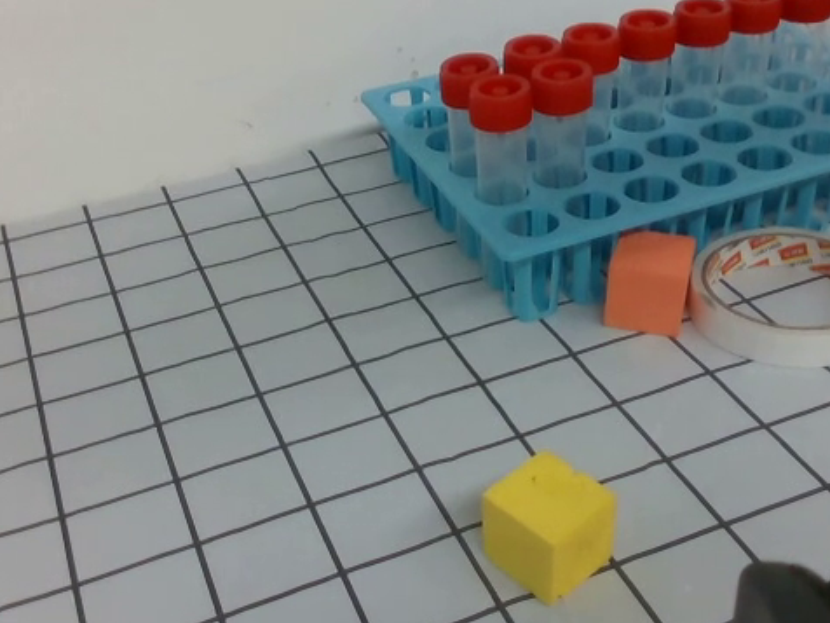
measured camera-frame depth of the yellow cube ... 37.4 cm
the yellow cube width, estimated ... 5.1 cm
